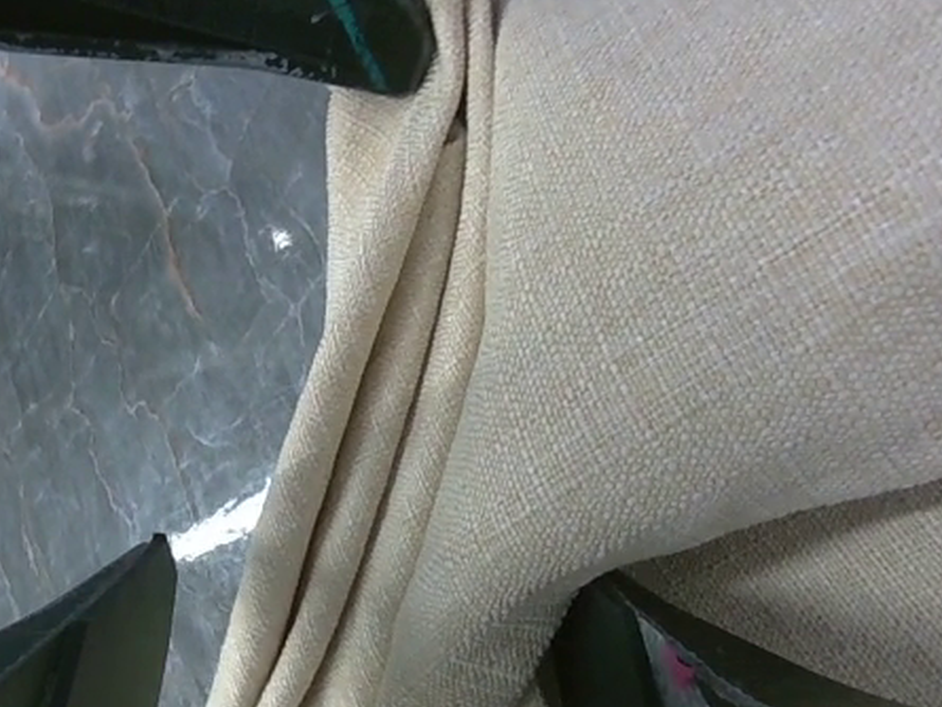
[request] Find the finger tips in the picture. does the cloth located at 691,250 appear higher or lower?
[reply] higher
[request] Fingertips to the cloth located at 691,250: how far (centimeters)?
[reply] approx. 7.7 cm
